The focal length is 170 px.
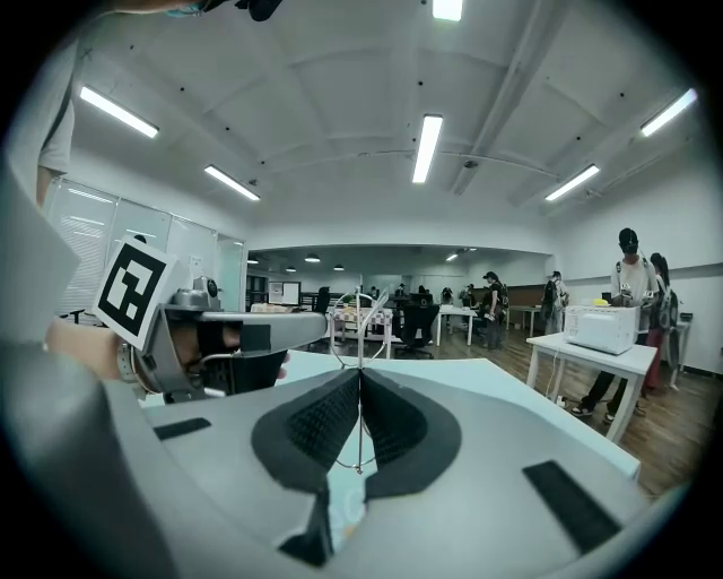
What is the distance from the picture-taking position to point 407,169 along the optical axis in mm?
2931

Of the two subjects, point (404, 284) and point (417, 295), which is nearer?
point (417, 295)

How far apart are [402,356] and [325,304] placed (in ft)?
5.277

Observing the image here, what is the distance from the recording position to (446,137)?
198.9 cm

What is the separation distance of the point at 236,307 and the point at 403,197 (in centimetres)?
481.5

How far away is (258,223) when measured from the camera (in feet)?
12.899

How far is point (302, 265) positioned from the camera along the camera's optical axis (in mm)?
5241

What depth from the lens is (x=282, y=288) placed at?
2.934 meters

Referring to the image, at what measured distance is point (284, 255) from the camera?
5.167 metres

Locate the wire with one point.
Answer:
(359, 329)

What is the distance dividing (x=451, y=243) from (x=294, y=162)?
364.2 centimetres

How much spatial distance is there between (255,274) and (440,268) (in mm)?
5774

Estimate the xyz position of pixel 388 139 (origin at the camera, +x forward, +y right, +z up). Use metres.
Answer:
(2.279, 0.452, 2.427)

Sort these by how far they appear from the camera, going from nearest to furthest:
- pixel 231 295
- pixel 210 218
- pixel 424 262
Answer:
pixel 210 218 → pixel 231 295 → pixel 424 262

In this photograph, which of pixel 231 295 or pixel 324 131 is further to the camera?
pixel 231 295

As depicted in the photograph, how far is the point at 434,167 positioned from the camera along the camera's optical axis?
2.741 meters

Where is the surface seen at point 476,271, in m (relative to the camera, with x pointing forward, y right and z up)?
(4.648, 3.552, 0.456)

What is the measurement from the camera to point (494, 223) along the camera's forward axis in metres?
3.155
